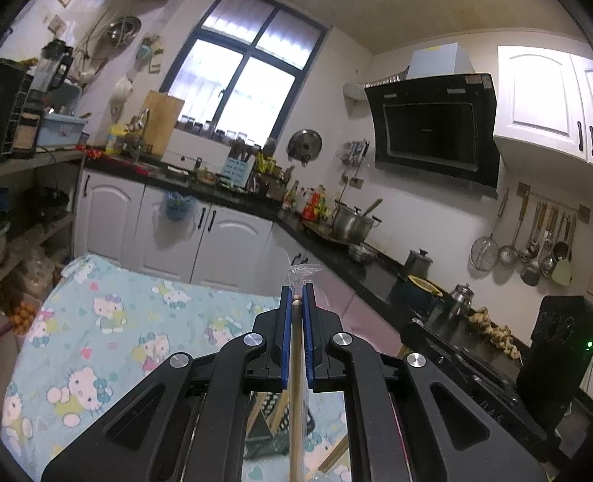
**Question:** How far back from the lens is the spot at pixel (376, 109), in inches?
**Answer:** 52 in

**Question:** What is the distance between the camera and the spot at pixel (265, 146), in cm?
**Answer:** 187 cm

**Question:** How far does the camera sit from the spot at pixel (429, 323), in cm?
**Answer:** 62 cm

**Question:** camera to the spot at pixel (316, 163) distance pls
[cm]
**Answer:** 205 cm

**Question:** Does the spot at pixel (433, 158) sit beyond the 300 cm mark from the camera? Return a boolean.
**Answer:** false

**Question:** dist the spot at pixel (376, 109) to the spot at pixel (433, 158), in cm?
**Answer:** 52 cm

